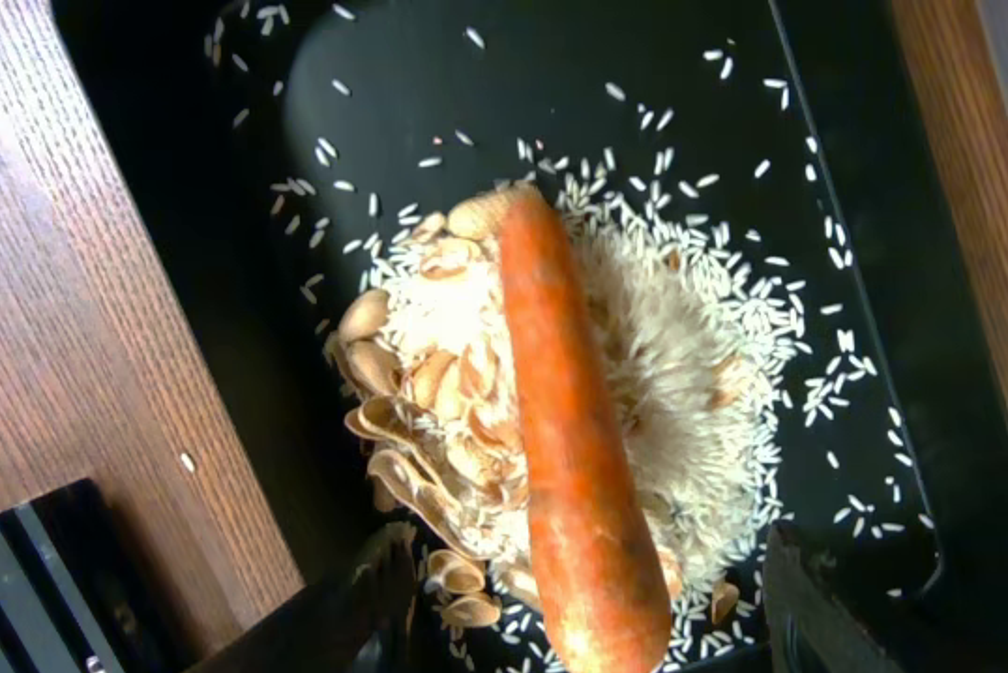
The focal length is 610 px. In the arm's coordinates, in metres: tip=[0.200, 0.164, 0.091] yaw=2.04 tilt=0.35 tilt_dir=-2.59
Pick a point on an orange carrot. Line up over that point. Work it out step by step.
Orange carrot: at (602, 589)
Going straight down, the gripper lands at: (597, 439)
Error right in the image ≈ 0.002 m
Error up in the image ≈ -0.035 m
Image right, in the arm's axes = (cos(yaw), sin(yaw)) = (cos(2.04), sin(2.04)) = (-0.452, 0.892)
Image up, in the arm's axes = (-sin(yaw), cos(yaw)) = (-0.892, -0.452)
Move = error right × image right + error up × image up = 0.002 × (-0.452, 0.892) + (-0.035) × (-0.892, -0.452) = (0.030, 0.018) m
Target = tip + move = (0.200, 0.164) + (0.030, 0.018) = (0.230, 0.182) m
Length of the move = √(0.030² + 0.018²) = 0.035 m
Lined up to begin with (within 0.02 m)? 0.035 ≥ 0.02, so no
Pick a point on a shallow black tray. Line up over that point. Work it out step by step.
Shallow black tray: at (199, 169)
Going straight down, the gripper lands at: (597, 439)
Error right in the image ≈ -0.118 m
Error up in the image ≈ 0.073 m
Image right, in the arm's axes = (cos(yaw), sin(yaw)) = (cos(2.04), sin(2.04)) = (-0.452, 0.892)
Image up, in the arm's axes = (-sin(yaw), cos(yaw)) = (-0.892, -0.452)
Move = error right × image right + error up × image up = -0.118 × (-0.452, 0.892) + 0.073 × (-0.892, -0.452) = (-0.012, -0.138) m
Target = tip + move = (0.200, 0.164) + (-0.012, -0.138) = (0.188, 0.026) m
Length of the move = √((-0.012)² + (-0.138)²) = 0.139 m
Lined up to begin with (within 0.02 m)? 0.139 ≥ 0.02, so no
